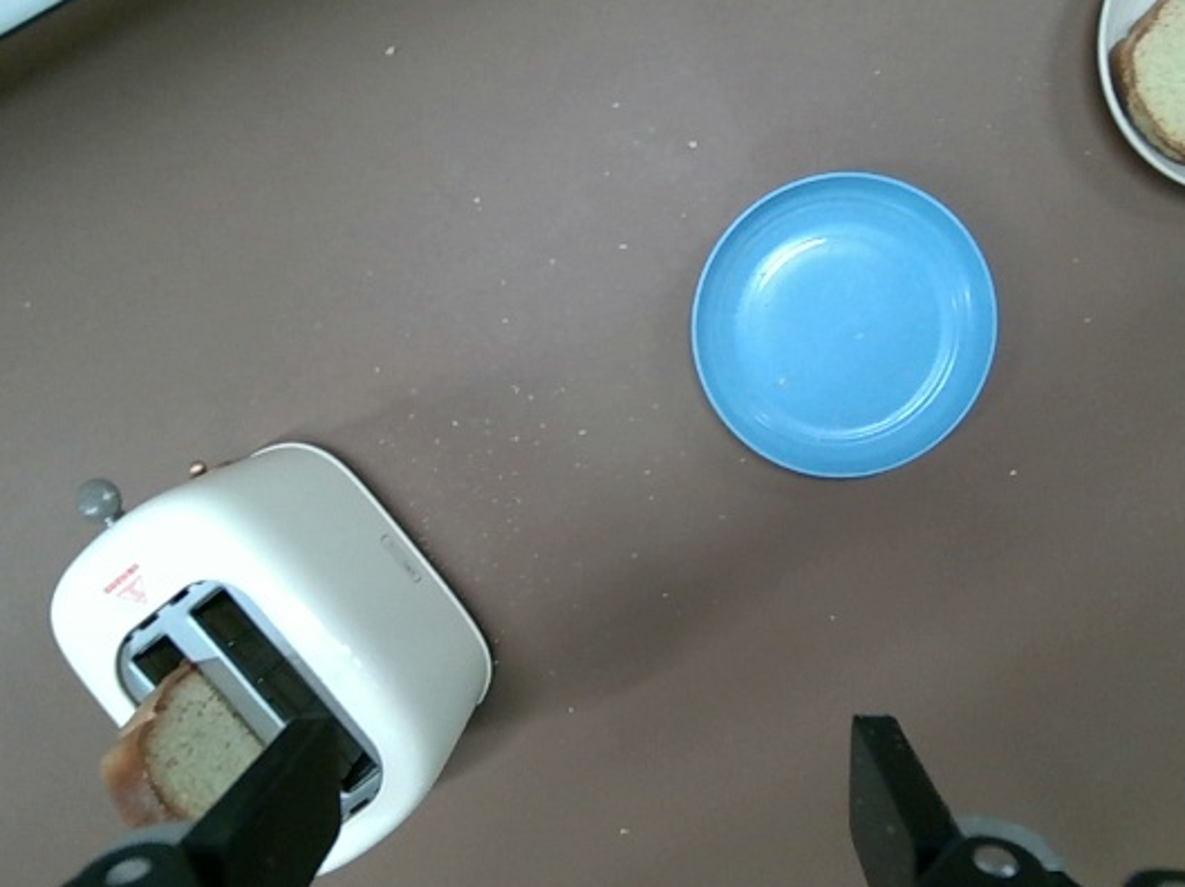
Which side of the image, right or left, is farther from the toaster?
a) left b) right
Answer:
b
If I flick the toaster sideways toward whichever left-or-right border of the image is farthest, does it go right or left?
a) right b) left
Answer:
a
